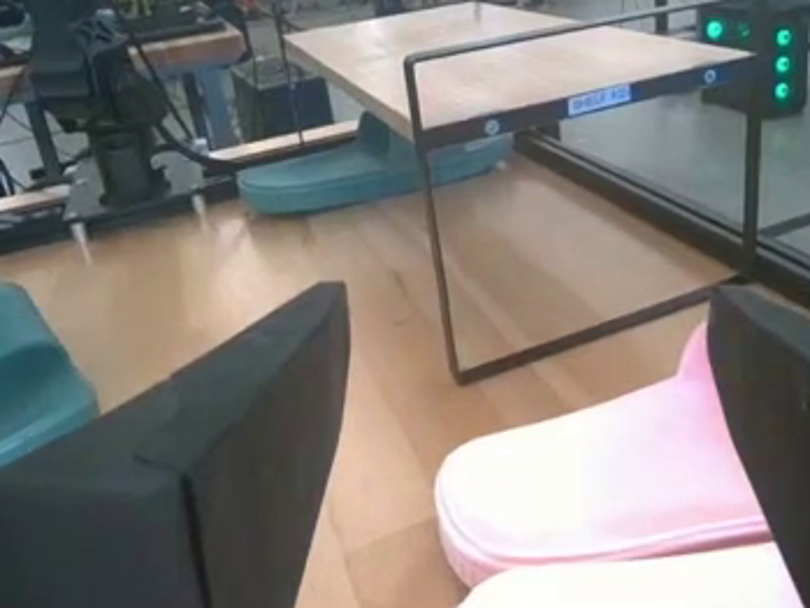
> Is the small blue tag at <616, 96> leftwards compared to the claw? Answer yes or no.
No
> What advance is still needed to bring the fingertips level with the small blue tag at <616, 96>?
0.294m
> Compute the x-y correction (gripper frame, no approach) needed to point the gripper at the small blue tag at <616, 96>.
Right: 0.065m and down: 0.031m
